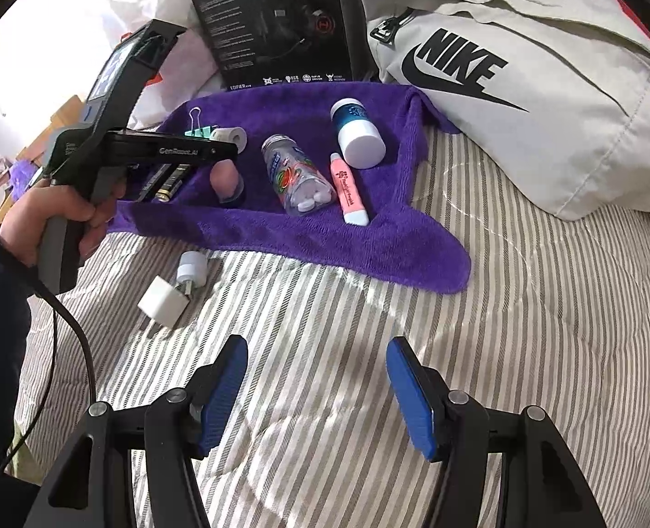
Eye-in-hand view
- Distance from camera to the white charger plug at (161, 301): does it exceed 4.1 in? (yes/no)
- yes
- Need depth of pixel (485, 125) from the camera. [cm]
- ~18.6 cm
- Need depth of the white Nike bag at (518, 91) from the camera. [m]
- ~0.139 m
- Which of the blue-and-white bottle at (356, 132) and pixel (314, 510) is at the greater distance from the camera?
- the blue-and-white bottle at (356, 132)
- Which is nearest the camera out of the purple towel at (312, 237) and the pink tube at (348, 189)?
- the purple towel
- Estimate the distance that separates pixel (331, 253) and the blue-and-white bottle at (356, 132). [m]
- ~0.105 m
